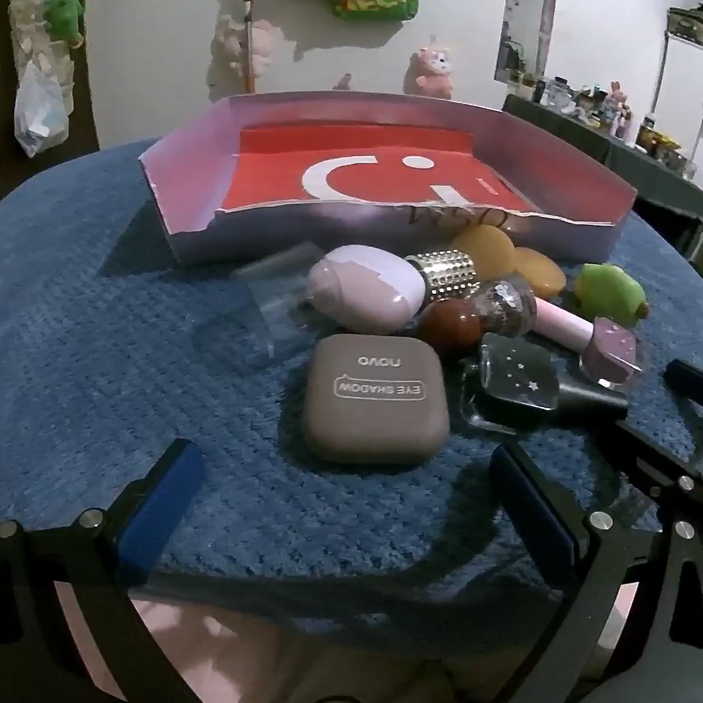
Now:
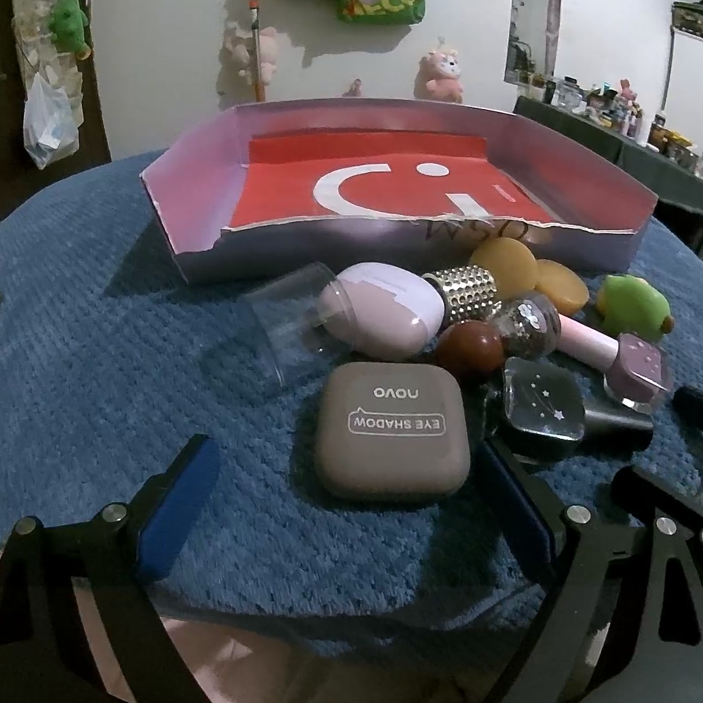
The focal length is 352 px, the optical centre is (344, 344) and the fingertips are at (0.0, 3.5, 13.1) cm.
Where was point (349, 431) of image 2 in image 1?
[335, 395]
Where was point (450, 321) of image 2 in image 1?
[431, 300]
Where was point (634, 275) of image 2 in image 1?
[611, 264]
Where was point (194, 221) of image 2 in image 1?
[188, 205]
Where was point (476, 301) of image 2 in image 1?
[455, 283]
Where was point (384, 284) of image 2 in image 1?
[369, 264]
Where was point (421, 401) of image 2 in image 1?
[402, 369]
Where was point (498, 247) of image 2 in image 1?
[479, 233]
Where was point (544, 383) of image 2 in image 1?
[519, 357]
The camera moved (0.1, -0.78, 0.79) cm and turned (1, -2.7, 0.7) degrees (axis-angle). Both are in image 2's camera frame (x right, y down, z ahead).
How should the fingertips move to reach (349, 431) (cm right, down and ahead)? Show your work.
Match in image 1: (335, 395)
Lens distortion: small
With the camera's turn undone = (335, 395) rotated by (-1, 2.7, -0.7) degrees = (352, 401)
Disparity in y = 401 - 431 = -30 px
Pixels from centre = 401 - 344 = 57 px
Depth = (focal length * move down - pixels from centre * move ahead) / disparity = (352 * (-0.78) - 57 * 0.79) / (-30) = (-274.56 - 45.03) / (-30) = -319.59 / (-30) = 10.7 cm
Right of the camera = (x - centre x) * depth / focal length = (349 - 344) * 10.7 / 352 = 0.2 cm
Down from the camera = (y - centre y) * depth / focal length = (431 - 344) * 10.7 / 352 = 2.6 cm
Offset = (right, down, depth) - fingertips = (0.2, 2.6, 10.7) - (0.0, 3.5, 13.1) = (0.2, -0.9, -2.4) cm
Between the fingers? maybe
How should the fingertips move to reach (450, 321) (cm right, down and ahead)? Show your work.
Match in image 1: (431, 300)
Lens distortion: too large to triangulate
Depth ~ 14.8 cm
Right of the camera = (x - centre x) * depth / focal length = (450 - 344) * 14.8 / 352 = 4.5 cm
Down from the camera = (y - centre y) * depth / focal length = (321 - 344) * 14.8 / 352 = -1.0 cm
Offset = (right, down, depth) - fingertips = (4.5, -1.0, 14.8) - (0.0, 3.5, 13.1) = (4.5, -4.5, 1.7) cm
Between the fingers? no
